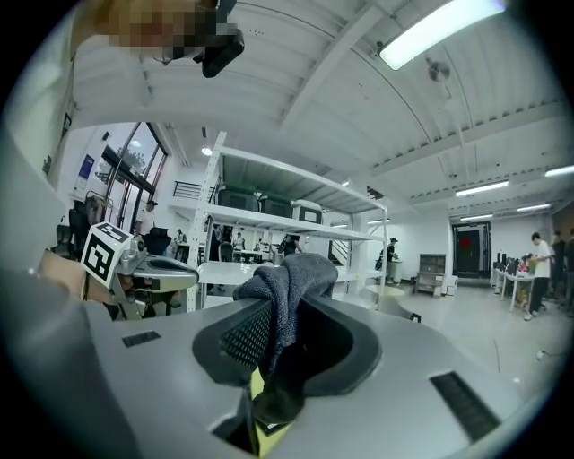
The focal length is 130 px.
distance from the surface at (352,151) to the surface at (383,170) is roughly 0.70 metres
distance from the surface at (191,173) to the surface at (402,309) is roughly 8.67 metres
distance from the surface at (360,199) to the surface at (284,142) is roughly 1.29 metres
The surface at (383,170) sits 2.09 metres from the camera.
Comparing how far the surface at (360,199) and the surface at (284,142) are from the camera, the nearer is the surface at (360,199).
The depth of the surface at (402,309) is 1.13 metres.
